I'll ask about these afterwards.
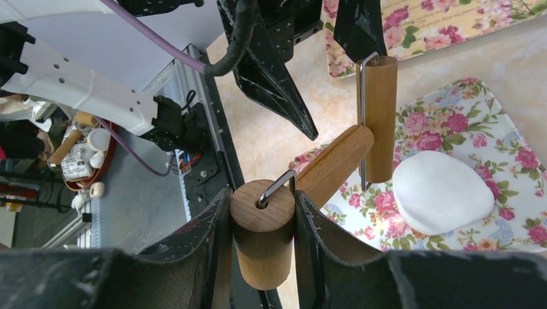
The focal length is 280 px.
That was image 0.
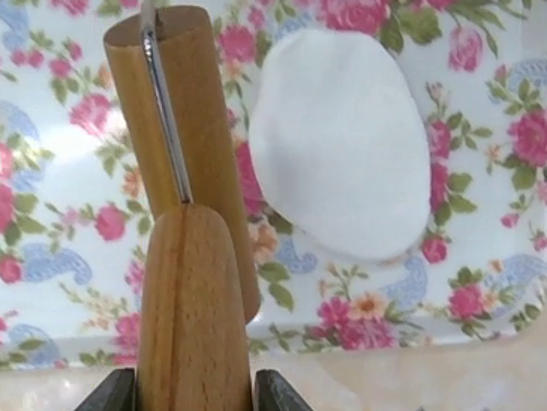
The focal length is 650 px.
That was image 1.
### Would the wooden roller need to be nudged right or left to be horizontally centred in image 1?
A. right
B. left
A.

